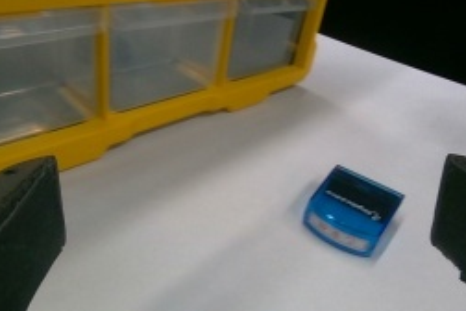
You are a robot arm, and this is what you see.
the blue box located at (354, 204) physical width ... 1.8 inches
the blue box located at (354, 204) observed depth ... 10.0 inches
